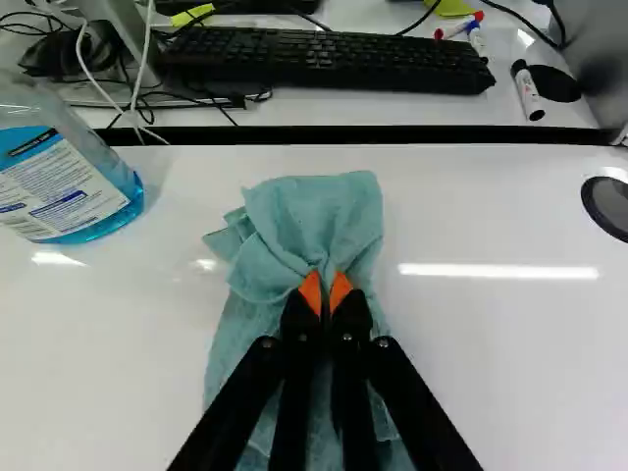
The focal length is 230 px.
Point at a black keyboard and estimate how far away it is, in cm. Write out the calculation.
Pixel: (295, 58)
Edge pixels: (164, 51), (487, 67)
Size in the image = √((487 − 164)² + (67 − 51)²) = 323 px
Physical size ≈ 43.4 cm
Depth = focal length × physical size / size in the image = 230 × 43.4 / 323 = 30.9 cm
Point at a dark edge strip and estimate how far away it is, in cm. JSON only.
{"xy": [212, 134], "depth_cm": 29.6}
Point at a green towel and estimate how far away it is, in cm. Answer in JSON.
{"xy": [297, 225], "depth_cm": 17.7}
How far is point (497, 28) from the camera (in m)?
0.402
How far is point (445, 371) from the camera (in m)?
0.183
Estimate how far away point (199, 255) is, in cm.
22.5
